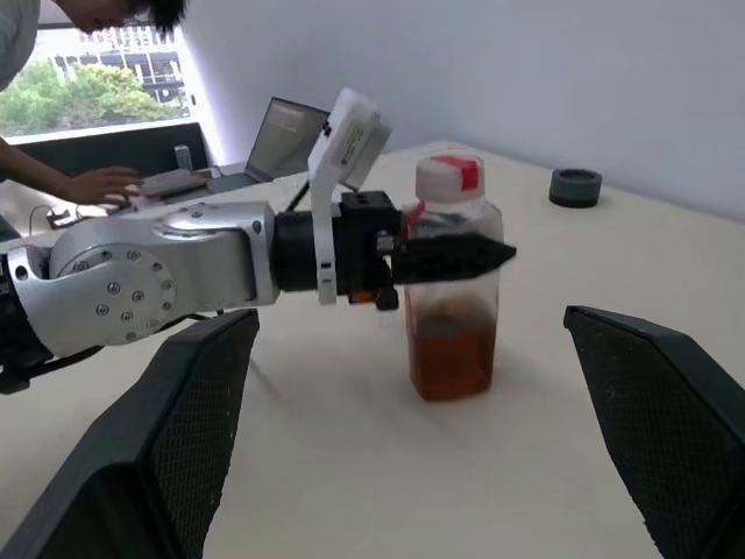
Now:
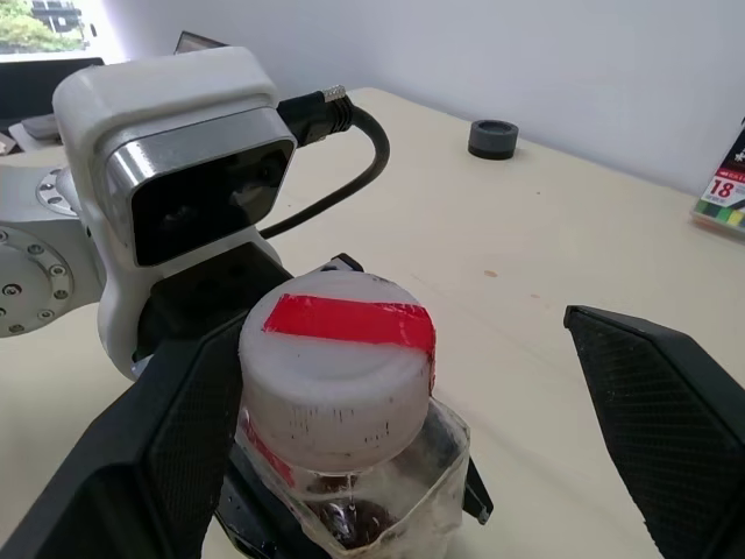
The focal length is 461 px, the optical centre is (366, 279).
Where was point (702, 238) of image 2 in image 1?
out of view
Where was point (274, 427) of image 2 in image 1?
moved
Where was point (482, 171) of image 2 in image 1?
[563, 218]
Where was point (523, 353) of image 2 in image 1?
hidden
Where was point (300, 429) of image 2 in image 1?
moved
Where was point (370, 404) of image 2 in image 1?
moved
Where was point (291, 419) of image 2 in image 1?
moved
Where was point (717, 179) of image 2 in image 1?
out of view
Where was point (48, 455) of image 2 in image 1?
hidden
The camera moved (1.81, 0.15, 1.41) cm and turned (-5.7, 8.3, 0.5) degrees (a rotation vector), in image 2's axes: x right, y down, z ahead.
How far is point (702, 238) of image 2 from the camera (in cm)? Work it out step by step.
In image 1: out of view, so can't triangulate
Estimated depth ~ 45.7 cm
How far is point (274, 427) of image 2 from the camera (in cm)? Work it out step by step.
In image 1: it moved, so can't triangulate
Estimated depth ~ 8.9 cm
